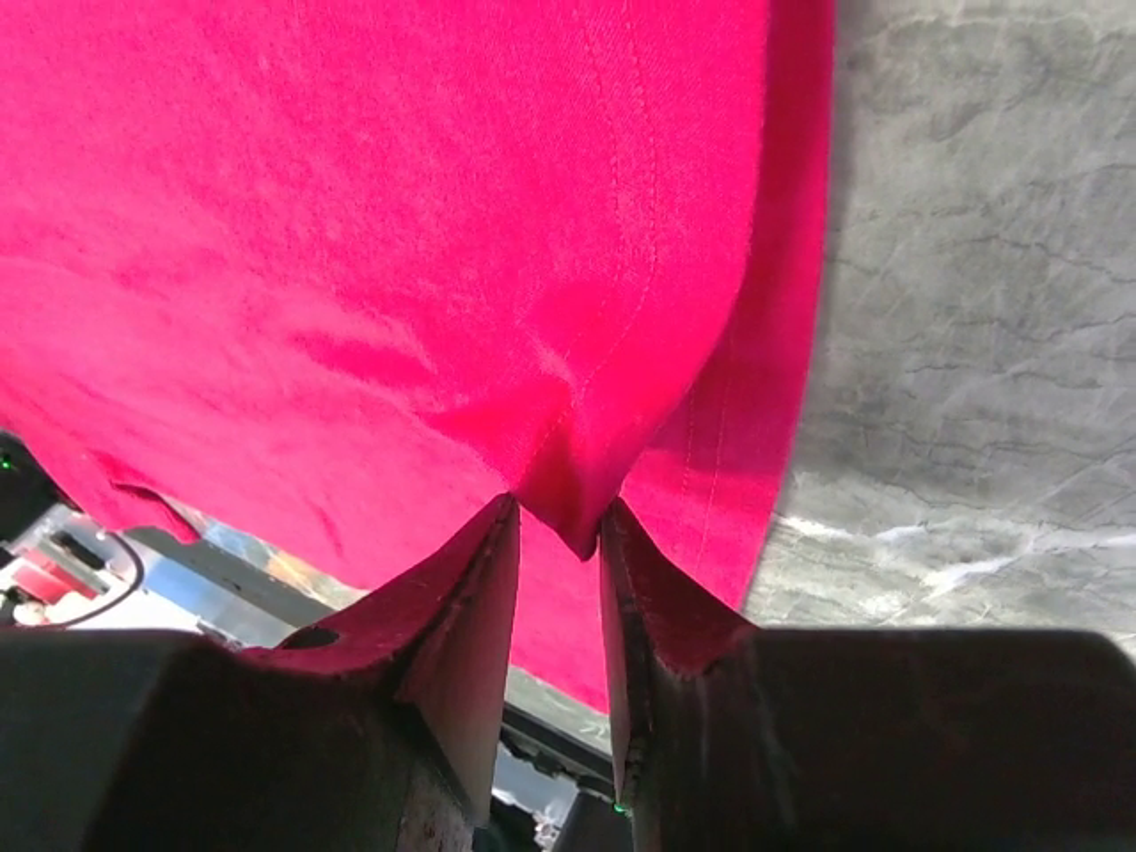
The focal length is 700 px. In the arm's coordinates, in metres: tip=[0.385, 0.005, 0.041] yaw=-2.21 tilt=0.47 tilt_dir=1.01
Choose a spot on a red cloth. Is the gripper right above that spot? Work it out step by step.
Red cloth: at (357, 270)
Spot straight below the gripper: (566, 494)
Offset right in the picture ≈ -0.063 m
Offset up in the picture ≈ 0.024 m
Picture right, in the arm's axes = (cos(yaw), sin(yaw)) = (cos(-2.21), sin(-2.21)) = (-0.597, -0.803)
Picture up, in the arm's axes = (-sin(yaw), cos(yaw)) = (0.803, -0.597)
Move = offset right * picture right + offset up * picture up = -0.063 * (-0.597, -0.803) + 0.024 * (0.803, -0.597) = (0.057, 0.036) m
New position = tip + move = (0.385, 0.005) + (0.057, 0.036) = (0.442, 0.041) m
Length of the move = sqrt(0.057^2 + 0.036^2) = 0.067 m
Lined up (within 0.02 m)? 0.067 >= 0.02, so no
